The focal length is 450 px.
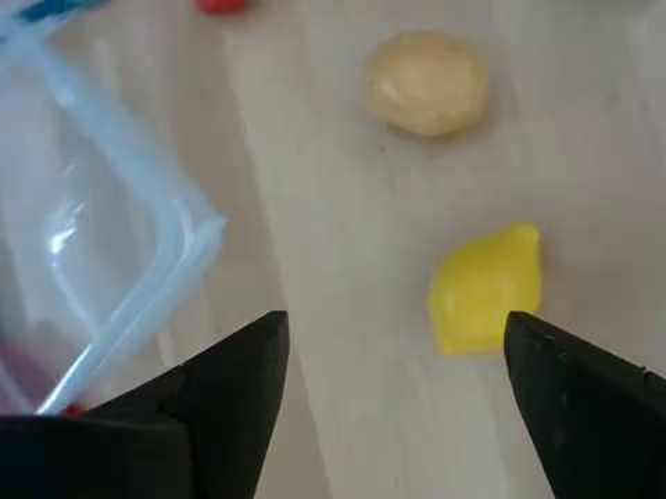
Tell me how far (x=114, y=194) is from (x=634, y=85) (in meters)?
0.29

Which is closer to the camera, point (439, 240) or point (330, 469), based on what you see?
point (439, 240)

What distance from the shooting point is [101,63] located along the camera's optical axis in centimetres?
29.0

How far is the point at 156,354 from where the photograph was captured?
0.914 ft

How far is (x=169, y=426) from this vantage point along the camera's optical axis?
56 mm

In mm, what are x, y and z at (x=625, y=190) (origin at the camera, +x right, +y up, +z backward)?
(123, 25, -181)

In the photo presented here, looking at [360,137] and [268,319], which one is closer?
[268,319]

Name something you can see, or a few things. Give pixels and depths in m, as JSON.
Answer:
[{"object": "lemon", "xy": [486, 289], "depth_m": 0.169}, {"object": "tupperware", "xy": [36, 221], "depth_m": 0.317}]

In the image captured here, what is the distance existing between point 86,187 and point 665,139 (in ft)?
1.05

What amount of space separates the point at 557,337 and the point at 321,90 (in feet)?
0.60

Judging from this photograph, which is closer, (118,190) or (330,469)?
(330,469)

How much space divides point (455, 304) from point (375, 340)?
0.06 m

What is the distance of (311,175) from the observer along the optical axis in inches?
9.33

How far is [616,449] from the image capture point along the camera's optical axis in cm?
6.4

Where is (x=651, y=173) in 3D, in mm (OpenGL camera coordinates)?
(132, 31, -178)

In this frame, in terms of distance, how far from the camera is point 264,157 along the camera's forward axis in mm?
247

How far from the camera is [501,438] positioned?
0.20 meters

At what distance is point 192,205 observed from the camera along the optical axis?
259 mm
